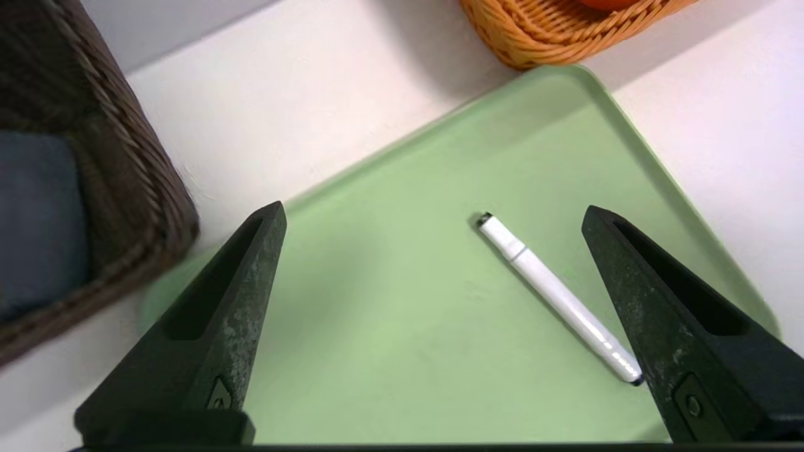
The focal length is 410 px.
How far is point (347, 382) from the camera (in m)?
0.276
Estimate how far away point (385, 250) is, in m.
0.293
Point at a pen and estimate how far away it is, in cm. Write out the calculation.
Location: (553, 294)
Opposite edges: (480, 215), (641, 382)
Apparent size = √((641 − 480)² + (382 − 215)²) = 232 px
True size ≈ 15.4 cm
Depth = focal length × true size / apparent size = 410 × 15.4 / 232 = 27.2 cm
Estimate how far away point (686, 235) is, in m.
0.295
